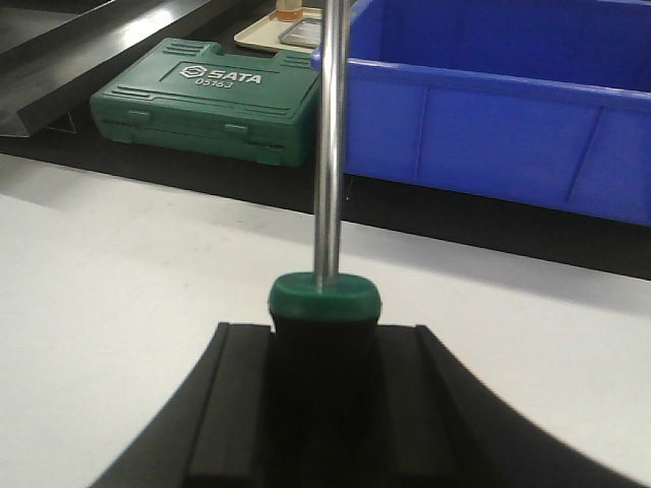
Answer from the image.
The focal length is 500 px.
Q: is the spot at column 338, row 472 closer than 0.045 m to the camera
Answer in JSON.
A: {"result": false}
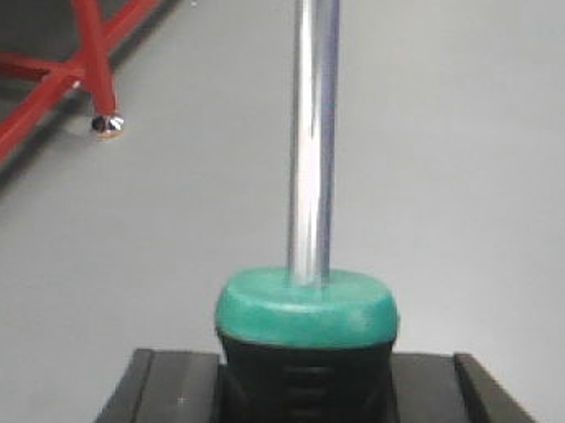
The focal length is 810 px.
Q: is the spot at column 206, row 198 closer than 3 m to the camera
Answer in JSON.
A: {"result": true}
